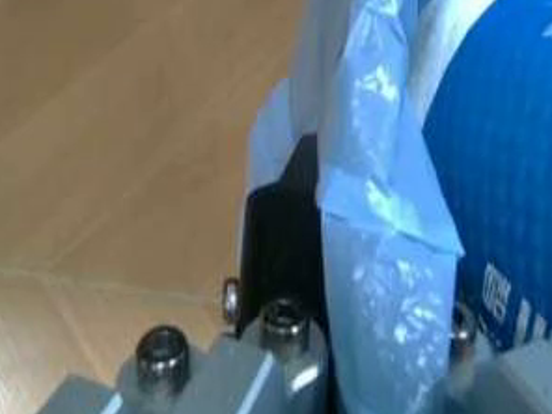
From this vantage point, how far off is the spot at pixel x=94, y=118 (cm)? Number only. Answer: 87.3
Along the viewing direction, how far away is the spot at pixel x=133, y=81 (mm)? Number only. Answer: 901
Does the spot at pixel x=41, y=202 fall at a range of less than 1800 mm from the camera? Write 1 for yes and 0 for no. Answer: 1
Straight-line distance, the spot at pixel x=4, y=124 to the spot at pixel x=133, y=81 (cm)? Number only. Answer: 18.2
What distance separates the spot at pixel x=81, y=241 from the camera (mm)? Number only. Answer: 833
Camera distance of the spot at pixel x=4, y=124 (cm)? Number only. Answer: 83.7
